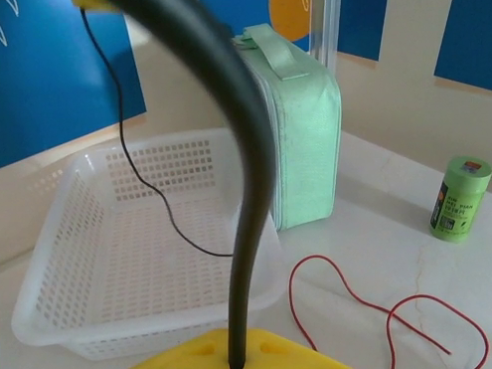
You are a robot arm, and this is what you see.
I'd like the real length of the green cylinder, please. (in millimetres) about 113 mm
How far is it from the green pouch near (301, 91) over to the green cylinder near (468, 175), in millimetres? about 231 mm
